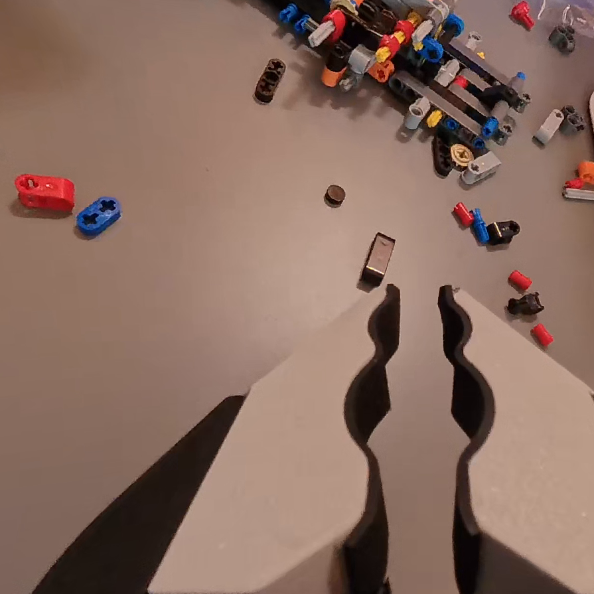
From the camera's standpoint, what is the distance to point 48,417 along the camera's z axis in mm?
173

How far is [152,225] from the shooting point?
20.8cm

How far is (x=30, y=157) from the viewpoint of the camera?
0.694ft

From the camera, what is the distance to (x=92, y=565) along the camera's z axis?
0.07 metres

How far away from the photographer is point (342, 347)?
0.11 metres

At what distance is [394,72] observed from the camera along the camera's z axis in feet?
0.85

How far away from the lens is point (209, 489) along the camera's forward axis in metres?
0.08

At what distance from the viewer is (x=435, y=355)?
0.20 metres
